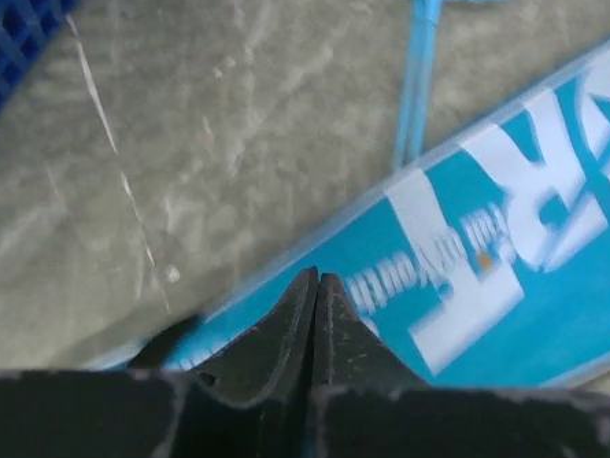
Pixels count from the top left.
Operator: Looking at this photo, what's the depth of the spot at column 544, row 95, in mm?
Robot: Estimated at 332 millimetres.
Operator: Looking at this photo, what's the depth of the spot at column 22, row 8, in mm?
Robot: Estimated at 233 millimetres.
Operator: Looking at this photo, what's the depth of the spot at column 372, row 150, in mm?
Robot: Estimated at 344 millimetres.
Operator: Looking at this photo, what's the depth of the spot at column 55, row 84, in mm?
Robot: Estimated at 300 millimetres.
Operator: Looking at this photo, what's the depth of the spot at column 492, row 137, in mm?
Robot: Estimated at 315 millimetres.
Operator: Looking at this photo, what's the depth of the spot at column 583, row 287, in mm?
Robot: Estimated at 339 millimetres.
